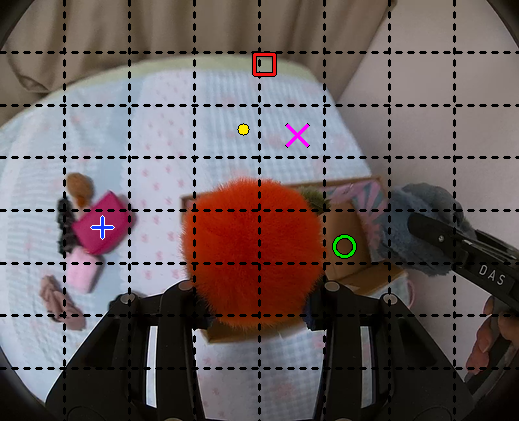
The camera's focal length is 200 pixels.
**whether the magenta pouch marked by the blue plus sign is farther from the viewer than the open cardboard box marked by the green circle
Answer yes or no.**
No.

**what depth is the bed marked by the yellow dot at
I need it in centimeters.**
43.2

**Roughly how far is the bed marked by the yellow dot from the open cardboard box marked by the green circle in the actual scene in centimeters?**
32.8

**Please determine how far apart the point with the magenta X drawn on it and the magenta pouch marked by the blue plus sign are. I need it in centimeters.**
45.6

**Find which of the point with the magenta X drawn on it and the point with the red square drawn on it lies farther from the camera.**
point with the red square drawn on it

